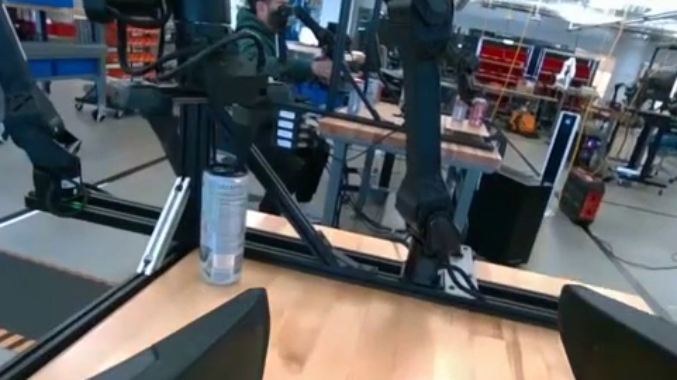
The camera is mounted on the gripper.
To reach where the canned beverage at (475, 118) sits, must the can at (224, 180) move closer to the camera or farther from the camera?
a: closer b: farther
b

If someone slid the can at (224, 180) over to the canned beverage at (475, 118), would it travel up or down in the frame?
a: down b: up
b

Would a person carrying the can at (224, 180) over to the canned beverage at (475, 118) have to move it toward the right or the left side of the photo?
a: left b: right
b

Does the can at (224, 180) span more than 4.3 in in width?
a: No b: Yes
a

